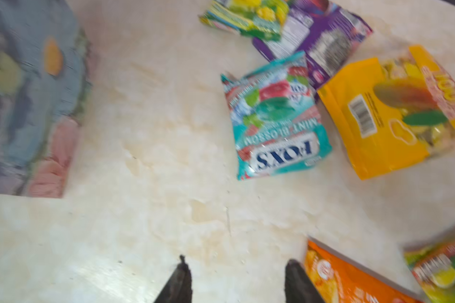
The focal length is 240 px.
If the arm carries something sideways from the yellow packet near (396,104) to the purple packet near (326,32), which direction does it move across the picture, right or left?
Answer: left
If the purple packet near (326,32) were pushed straight away from the yellow packet near (396,104), which way would it move from the camera's view, left or right?
Answer: left
